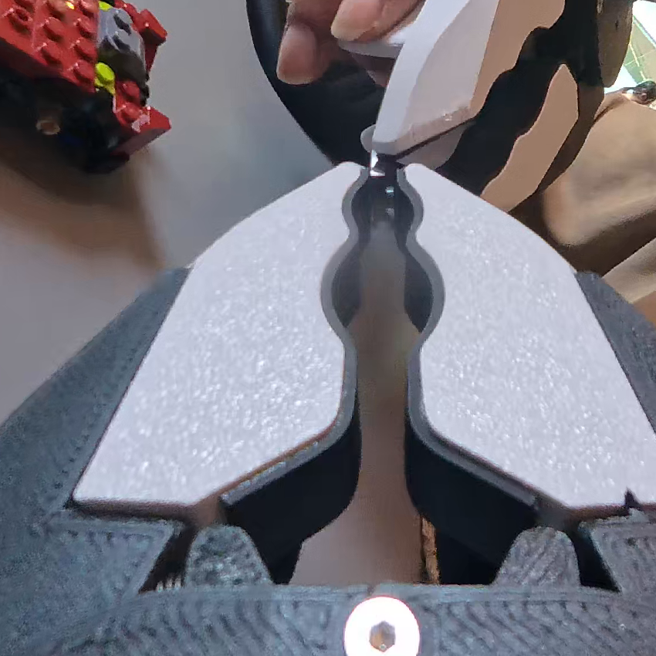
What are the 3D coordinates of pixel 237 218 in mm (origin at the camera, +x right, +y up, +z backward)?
(-31, 43, -226)

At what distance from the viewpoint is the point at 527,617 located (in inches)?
2.17

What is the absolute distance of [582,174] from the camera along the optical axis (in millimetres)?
379

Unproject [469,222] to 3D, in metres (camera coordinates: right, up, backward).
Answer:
(0.025, 0.019, -0.103)

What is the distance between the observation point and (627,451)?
70mm

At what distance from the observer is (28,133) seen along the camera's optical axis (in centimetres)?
16.1

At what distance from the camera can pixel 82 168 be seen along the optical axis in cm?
17.1

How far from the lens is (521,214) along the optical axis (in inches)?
15.24

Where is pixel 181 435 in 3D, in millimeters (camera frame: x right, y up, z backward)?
(-16, -11, -76)

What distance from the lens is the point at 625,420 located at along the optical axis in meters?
0.073

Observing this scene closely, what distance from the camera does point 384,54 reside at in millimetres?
151

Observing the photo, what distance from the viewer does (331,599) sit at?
58 mm

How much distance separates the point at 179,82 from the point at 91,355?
0.172 metres
